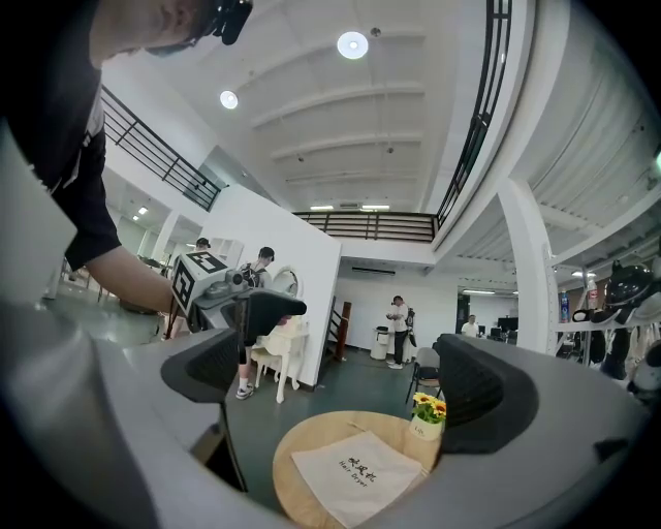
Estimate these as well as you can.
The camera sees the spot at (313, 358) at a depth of 1.78 m.
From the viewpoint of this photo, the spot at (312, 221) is 4.43 m away.
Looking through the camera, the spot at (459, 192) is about 2.21 m away.
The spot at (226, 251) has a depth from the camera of 2.47 m.
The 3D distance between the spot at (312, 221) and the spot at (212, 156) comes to 4.19 m.
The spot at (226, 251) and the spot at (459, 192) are 4.24 m apart.
